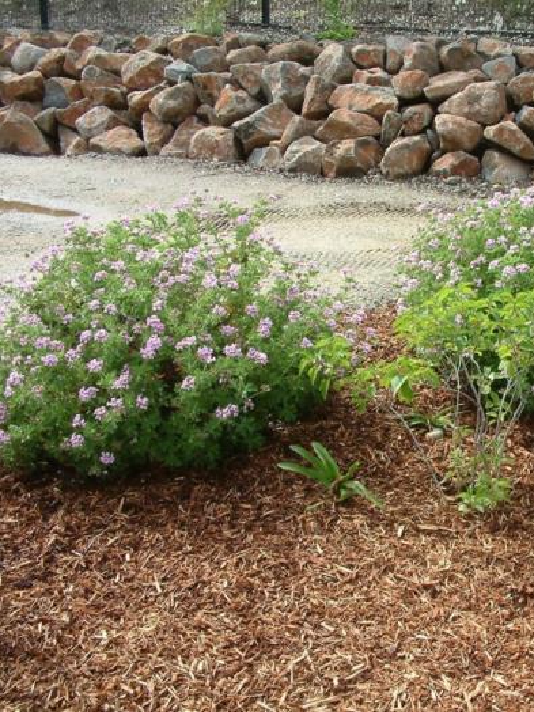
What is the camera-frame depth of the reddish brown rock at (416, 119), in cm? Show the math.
Edge pixels: (401, 115), (434, 115)
Actual span across the view ~ 28.3 cm
Span in the image = 434 - 401 = 33 px
Focal length ~ 980 px
Depth = focal length * actual span / span in the image = 980 * 28.3 / 33 = 840.4 cm
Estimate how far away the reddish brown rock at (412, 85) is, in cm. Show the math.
Edge pixels: (391, 82), (429, 82)
Actual span across the view ~ 33.3 cm
Span in the image = 429 - 391 = 38 px
Depth = focal length * actual span / span in the image = 980 * 33.3 / 38 = 858.8 cm
